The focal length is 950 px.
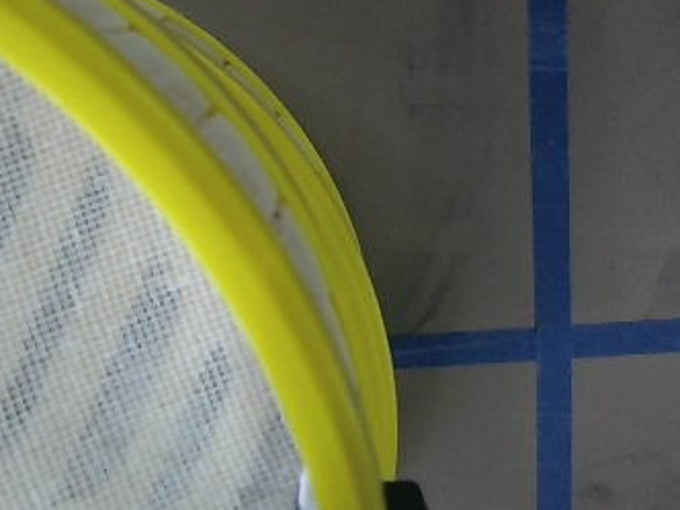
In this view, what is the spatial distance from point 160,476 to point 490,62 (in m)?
0.146

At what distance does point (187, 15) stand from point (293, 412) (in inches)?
6.02

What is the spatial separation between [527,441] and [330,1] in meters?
0.137

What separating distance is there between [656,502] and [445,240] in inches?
4.01

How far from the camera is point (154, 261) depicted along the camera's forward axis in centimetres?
14.4

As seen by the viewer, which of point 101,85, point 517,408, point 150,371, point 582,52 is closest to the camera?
point 101,85

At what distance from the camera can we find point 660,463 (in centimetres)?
28.4

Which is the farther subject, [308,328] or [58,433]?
[58,433]

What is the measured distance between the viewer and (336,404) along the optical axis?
0.389ft

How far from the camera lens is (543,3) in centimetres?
24.6

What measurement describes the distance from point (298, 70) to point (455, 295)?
0.076 m

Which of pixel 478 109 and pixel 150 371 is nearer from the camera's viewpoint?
pixel 150 371

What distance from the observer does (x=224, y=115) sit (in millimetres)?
131

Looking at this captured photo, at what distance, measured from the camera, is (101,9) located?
0.400ft

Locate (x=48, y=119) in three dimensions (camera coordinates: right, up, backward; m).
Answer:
(-0.044, 0.020, -0.138)

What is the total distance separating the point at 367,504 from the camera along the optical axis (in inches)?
4.89

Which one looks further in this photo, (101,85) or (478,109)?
(478,109)

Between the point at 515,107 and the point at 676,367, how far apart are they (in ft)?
0.291

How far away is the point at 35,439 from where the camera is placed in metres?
0.153

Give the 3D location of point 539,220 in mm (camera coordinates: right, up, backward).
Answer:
(55, 10, -262)

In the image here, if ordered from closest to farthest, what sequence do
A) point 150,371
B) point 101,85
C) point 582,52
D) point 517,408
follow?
1. point 101,85
2. point 150,371
3. point 582,52
4. point 517,408

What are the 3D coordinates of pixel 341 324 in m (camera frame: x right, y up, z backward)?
(0.000, -0.009, -0.126)

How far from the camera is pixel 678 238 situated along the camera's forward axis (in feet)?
0.871
